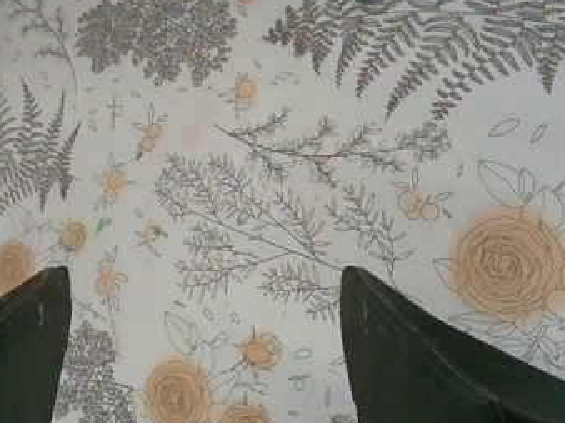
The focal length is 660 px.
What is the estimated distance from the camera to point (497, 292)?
0.275 metres

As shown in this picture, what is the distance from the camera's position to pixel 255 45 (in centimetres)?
34.2

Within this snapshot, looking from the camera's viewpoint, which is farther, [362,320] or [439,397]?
[362,320]

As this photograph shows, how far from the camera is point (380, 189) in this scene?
30.2 centimetres

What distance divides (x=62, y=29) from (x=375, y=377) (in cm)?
36.2

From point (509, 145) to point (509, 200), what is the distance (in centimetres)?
2.3

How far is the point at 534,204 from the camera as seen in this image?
0.899ft

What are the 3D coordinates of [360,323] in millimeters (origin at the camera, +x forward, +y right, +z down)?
(132, 15, 22)

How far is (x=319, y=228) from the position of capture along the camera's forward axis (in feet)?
1.024

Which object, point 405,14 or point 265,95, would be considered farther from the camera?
point 265,95

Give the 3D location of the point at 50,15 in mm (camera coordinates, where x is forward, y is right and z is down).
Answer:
(417, -153, -130)

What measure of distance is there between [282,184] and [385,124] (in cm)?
5.7

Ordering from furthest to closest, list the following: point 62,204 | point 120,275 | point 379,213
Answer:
point 62,204 → point 120,275 → point 379,213

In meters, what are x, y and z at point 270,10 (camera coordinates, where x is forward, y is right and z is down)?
(0.341, -0.007, -0.105)

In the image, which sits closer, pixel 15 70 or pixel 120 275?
pixel 120 275

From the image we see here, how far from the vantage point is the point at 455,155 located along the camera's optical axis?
29.0cm

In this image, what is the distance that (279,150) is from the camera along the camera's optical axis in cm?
32.7

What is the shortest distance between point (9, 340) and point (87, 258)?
0.279 meters

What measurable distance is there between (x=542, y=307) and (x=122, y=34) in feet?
0.890

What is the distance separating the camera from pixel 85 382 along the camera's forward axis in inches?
14.15

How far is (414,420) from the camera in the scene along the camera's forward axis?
0.325 feet

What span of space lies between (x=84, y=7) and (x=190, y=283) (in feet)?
0.643

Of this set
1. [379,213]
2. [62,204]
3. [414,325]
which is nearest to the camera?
[414,325]
